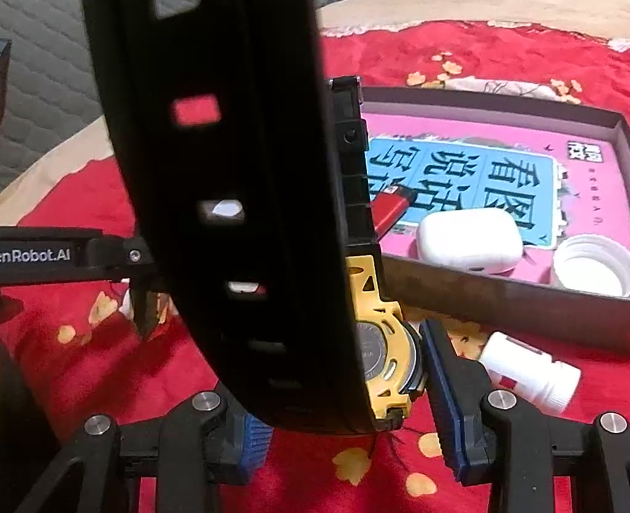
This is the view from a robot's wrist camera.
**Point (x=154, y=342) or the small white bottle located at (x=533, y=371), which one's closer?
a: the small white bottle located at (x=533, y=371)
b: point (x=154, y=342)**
a

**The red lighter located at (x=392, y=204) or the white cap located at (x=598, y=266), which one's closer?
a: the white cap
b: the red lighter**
a

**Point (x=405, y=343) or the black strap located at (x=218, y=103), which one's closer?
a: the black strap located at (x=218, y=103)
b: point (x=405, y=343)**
a

